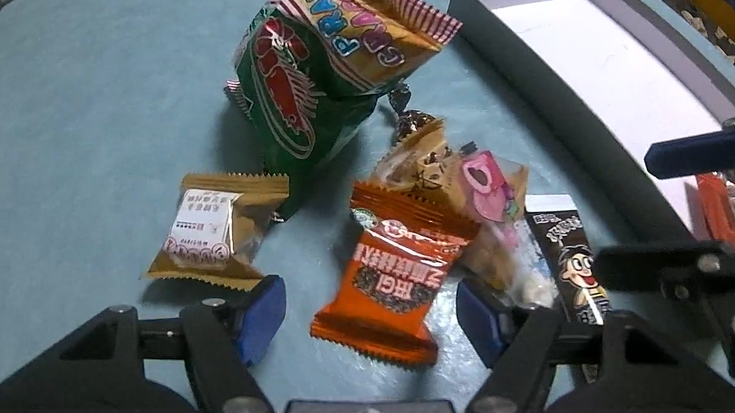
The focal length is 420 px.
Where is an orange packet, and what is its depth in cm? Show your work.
Position in the image: (411, 241)
Opposite edges: (368, 354), (419, 200)
Apparent size = sqrt((419 - 368)**2 + (354 - 200)**2) = 162 px
Physical size ~ 6.9 cm
Distance = focal length * physical size / apparent size = 420 * 6.9 / 162 = 17.9 cm
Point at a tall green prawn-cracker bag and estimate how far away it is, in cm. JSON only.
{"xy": [339, 33], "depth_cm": 15.3}
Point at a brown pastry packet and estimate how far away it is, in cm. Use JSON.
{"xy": [225, 213], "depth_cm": 17.1}
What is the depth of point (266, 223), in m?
0.20
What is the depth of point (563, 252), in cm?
19.1
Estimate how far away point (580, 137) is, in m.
0.23
